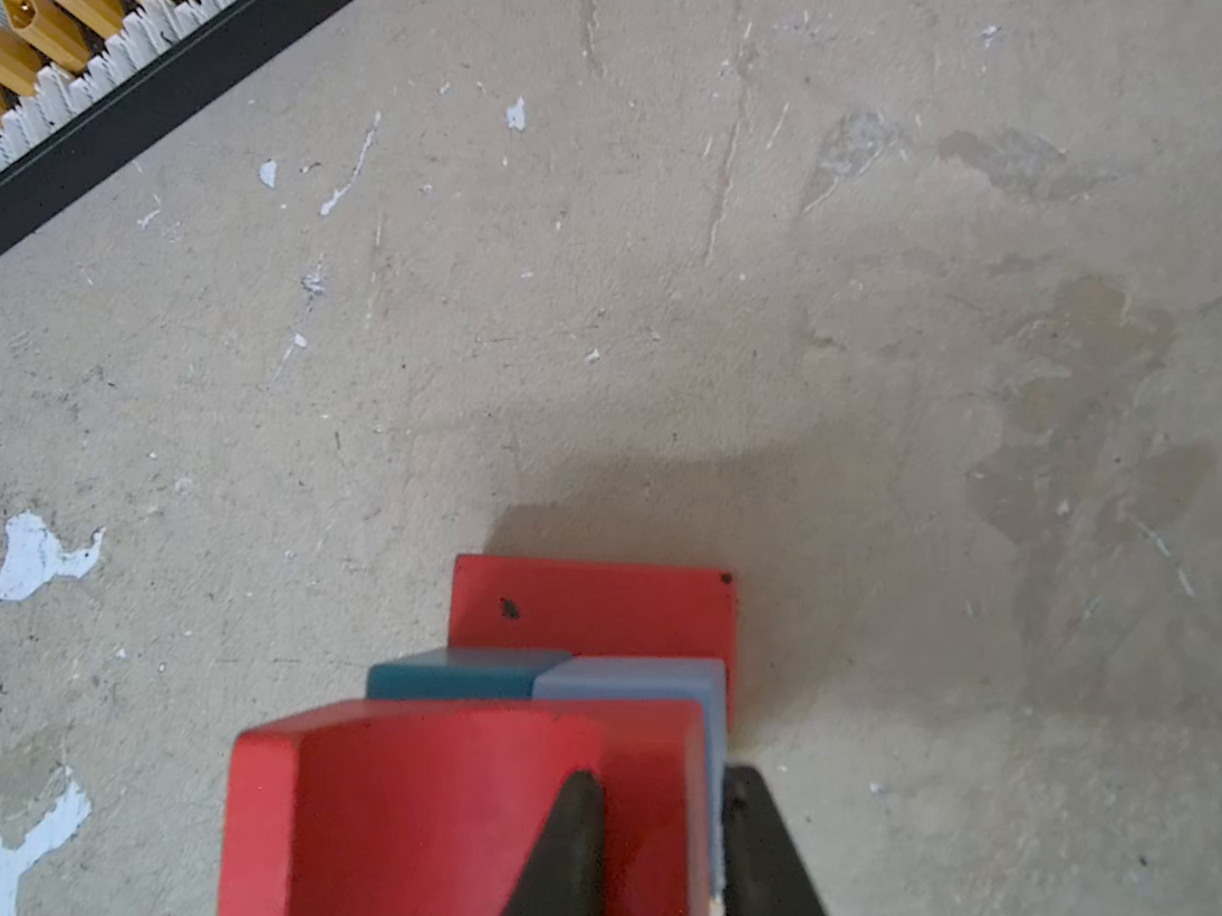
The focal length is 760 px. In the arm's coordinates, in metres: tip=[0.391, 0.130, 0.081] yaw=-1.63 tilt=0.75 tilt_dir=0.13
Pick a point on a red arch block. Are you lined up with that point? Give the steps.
Red arch block: pixel (385, 801)
Spot straight below the gripper: (646, 815)
Error right in the image ~ -0.035 m
Error up in the image ~ 0.000 m
Image right, in the arm's axes = (cos(yaw), sin(yaw)) = (cos(-1.63), sin(-1.63)) = (-0.059, -0.998)
Image up, in the arm's axes = (-sin(yaw), cos(yaw)) = (0.998, -0.059)
Move = error right * image right + error up * image up = -0.035 * (-0.059, -0.998) + 0.000 * (0.998, -0.059) = (0.002, 0.035) m
Target = tip + move = (0.391, 0.130) + (0.002, 0.035) = (0.393, 0.165) m
Length of the move = sqrt(0.002**2 + 0.035**2) = 0.035 m
Lined up (within 0.02 m)? 0.035 >= 0.02, so no
